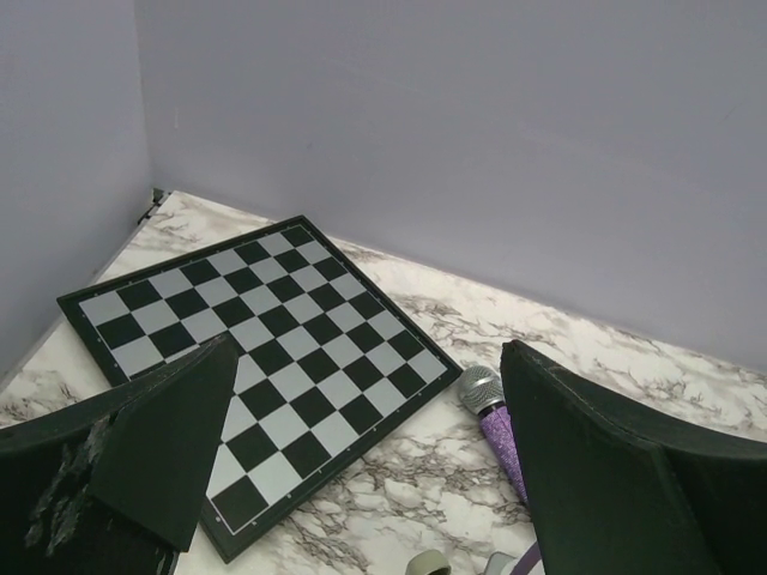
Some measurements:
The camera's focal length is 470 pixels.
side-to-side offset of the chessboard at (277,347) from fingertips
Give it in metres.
Approximately 0.112 m to the left.
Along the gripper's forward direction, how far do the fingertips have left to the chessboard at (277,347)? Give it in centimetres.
Approximately 19.9 cm.
